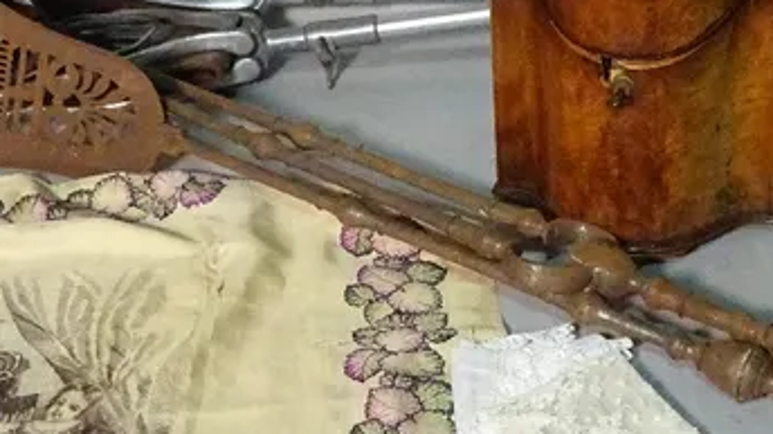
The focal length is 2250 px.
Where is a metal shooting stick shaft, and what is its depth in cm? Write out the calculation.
Pixel: (369, 30)
Opposite edges: (268, 41), (486, 19)
Size in pixels = sqrt((486 - 268)^2 + (41 - 19)^2) = 219 px
Physical size ≈ 16.9 cm
Distance = focal length * physical size / size in pixels = 2250 * 16.9 / 219 = 173.6 cm
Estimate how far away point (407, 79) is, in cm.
176.3
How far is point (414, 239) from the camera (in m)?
1.524
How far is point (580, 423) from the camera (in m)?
1.428
